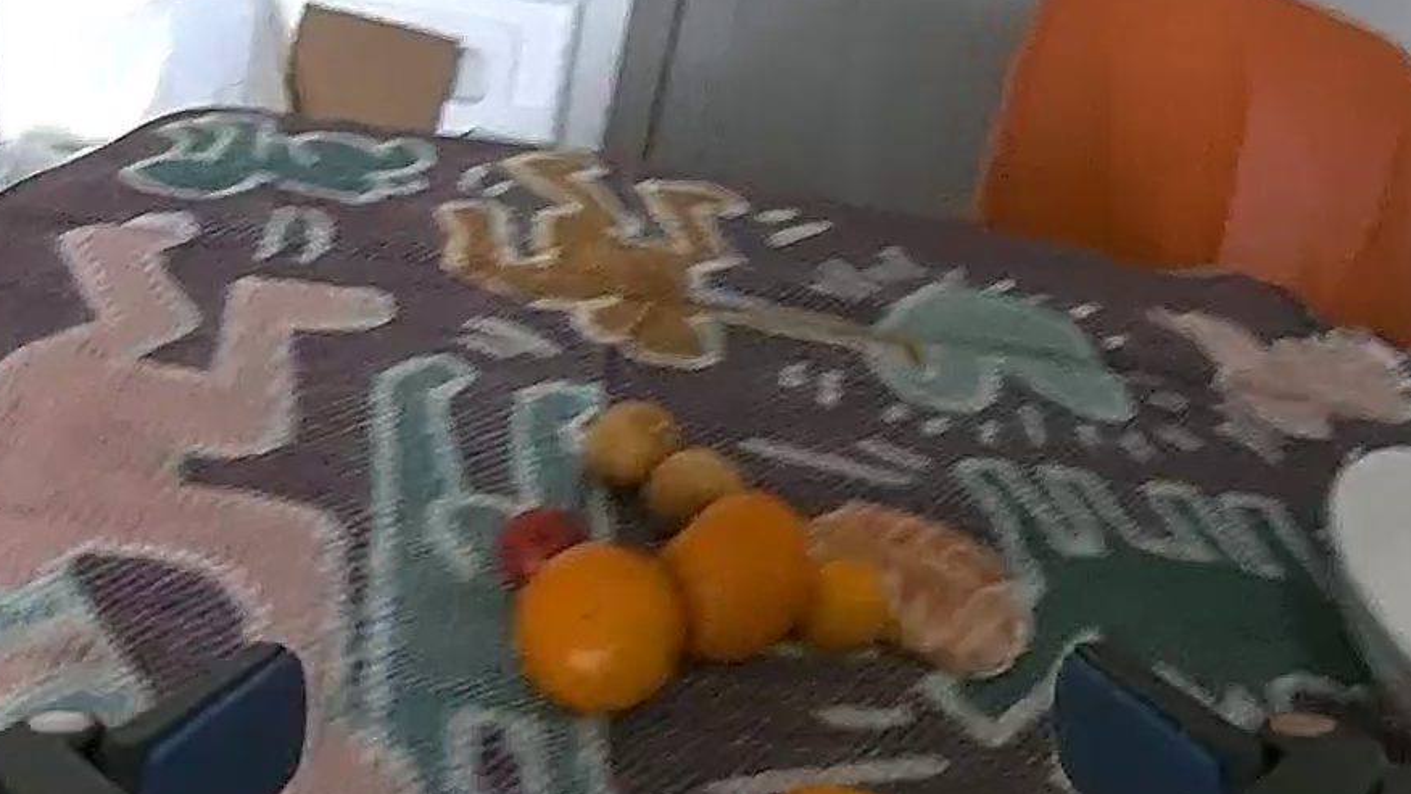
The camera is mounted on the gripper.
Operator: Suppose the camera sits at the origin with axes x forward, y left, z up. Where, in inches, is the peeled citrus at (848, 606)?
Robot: (11.9, -1.6, -2.4)
